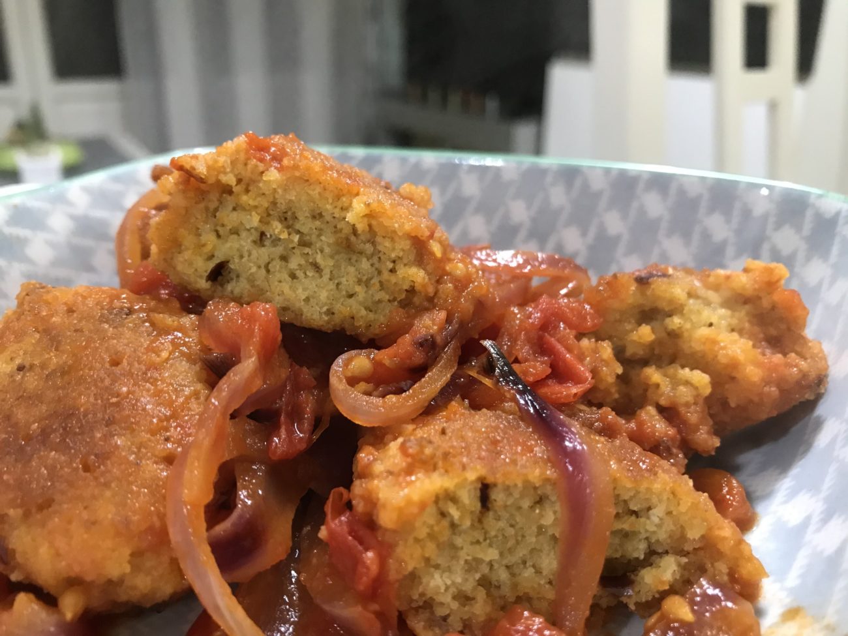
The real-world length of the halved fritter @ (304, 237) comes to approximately 2.0 inches.
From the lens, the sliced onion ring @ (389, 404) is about 6.5 inches away.
